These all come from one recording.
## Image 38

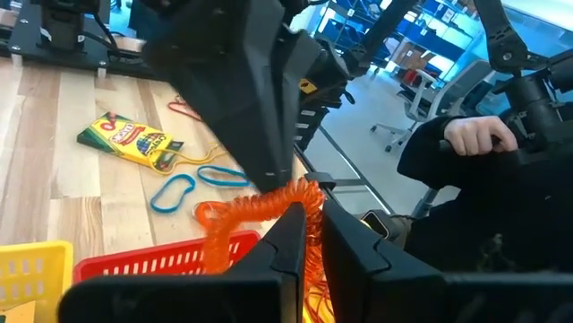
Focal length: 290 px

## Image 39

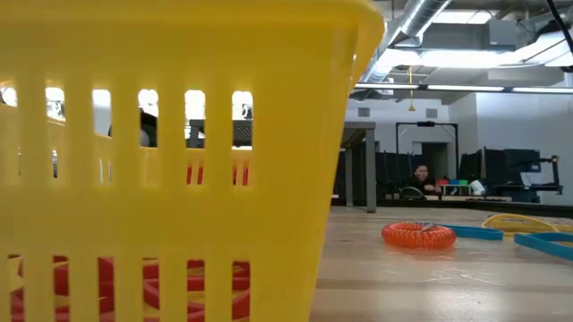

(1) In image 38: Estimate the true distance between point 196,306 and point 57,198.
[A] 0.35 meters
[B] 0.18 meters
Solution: A
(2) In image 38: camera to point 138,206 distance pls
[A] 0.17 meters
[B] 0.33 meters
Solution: B
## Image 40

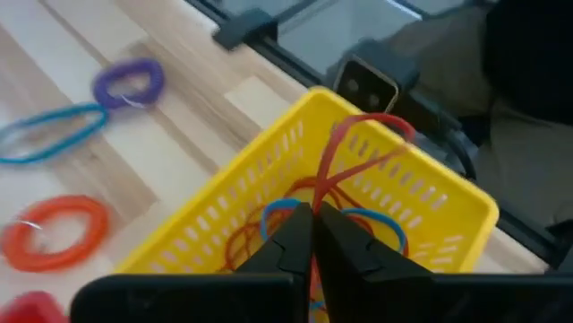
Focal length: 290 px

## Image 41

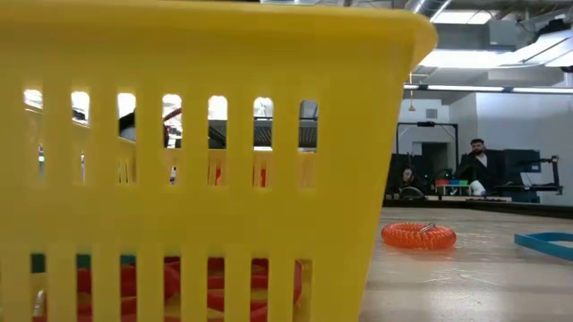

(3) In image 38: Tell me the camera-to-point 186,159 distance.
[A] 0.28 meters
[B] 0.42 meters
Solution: B
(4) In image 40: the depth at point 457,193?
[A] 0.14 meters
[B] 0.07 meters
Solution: A
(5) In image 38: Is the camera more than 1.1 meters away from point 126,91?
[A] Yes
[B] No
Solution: B
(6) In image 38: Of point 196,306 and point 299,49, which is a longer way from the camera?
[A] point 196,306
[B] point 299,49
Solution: B
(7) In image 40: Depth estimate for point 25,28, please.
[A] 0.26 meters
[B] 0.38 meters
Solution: A
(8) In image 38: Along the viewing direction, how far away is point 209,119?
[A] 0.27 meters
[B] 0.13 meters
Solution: B
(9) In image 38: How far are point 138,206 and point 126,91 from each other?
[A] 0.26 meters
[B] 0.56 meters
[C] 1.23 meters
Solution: A
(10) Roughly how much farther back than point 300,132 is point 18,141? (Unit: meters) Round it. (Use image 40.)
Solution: 0.03 meters
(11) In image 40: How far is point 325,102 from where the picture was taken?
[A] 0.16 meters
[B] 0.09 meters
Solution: A
